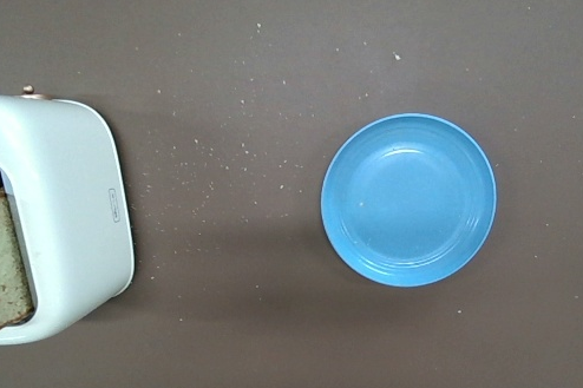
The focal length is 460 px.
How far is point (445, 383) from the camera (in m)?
0.60
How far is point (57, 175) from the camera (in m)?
0.40
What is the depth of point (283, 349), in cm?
59.1
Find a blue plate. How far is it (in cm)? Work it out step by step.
Pixel: (407, 197)
Edges: (321, 200), (496, 200)
Size in pixels = 496 - 321 = 175 px
Actual size ~ 19.7 cm
Distance = focal length * actual size / size in pixels = 460 * 19.7 / 175 = 51.8 cm
